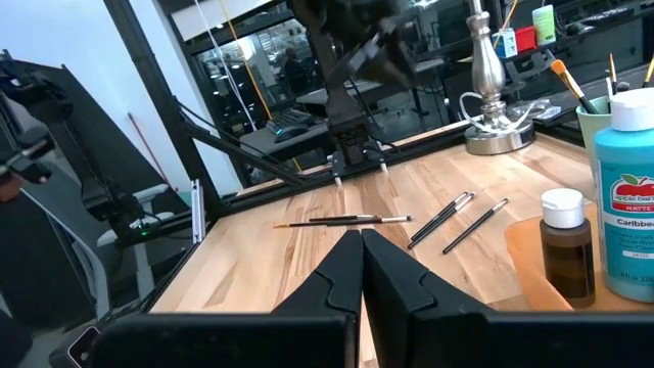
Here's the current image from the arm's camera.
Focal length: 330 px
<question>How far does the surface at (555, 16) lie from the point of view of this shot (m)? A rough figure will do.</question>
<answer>around 2.31 m</answer>
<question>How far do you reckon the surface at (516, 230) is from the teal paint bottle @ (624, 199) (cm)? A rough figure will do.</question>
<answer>around 8 cm</answer>
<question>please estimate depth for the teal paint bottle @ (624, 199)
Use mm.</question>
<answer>around 234 mm</answer>
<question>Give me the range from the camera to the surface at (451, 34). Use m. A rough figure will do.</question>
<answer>around 3.52 m</answer>
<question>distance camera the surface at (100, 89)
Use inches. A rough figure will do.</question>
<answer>around 122 in</answer>
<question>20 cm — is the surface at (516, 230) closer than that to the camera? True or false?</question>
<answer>false</answer>
